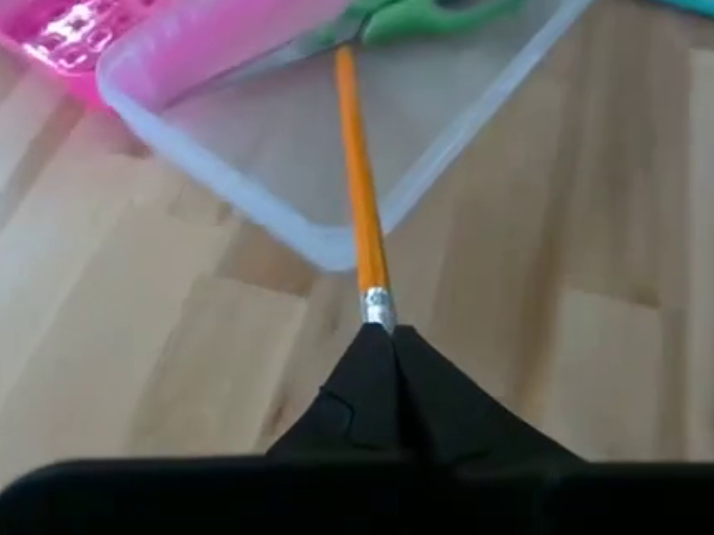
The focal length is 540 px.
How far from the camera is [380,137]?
0.765 feet

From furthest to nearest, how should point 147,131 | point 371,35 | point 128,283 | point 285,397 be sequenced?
point 371,35
point 147,131
point 128,283
point 285,397

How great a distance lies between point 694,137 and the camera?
0.230 m

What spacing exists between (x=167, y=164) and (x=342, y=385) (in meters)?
0.184

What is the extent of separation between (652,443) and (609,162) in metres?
0.114

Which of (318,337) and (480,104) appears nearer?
(318,337)

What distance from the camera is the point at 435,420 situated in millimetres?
69

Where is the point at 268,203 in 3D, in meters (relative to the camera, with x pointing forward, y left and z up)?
(0.218, 0.036, 0.026)

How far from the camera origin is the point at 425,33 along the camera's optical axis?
263 mm

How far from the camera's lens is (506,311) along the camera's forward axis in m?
0.194

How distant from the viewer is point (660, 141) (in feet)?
0.753

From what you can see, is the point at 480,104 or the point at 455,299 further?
the point at 480,104

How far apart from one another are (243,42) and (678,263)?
0.715 ft

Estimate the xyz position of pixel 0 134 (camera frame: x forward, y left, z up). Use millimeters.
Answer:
(244, 166, 62)

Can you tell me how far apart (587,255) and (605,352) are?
3.9 centimetres

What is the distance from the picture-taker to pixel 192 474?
0.034 metres

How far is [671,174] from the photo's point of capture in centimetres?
22.1

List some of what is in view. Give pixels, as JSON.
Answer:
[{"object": "orange pencil", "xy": [357, 177]}]
